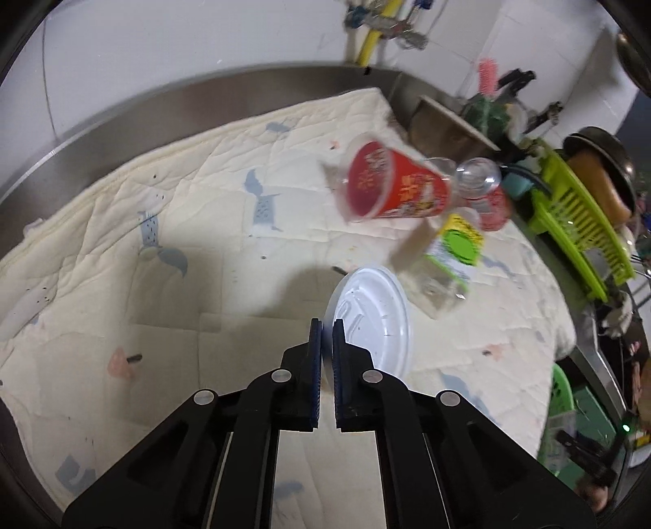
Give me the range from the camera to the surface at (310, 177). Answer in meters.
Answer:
The camera is 0.282 m from the surface at (310, 177).
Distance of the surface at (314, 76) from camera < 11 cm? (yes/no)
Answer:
No
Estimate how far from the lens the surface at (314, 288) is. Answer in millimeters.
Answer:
I'd estimate 204 mm.
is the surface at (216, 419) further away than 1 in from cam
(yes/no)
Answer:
Yes
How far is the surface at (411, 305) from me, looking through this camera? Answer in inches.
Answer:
I'd estimate 8.7 in.
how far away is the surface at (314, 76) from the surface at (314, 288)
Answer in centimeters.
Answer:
roughly 27.1 cm
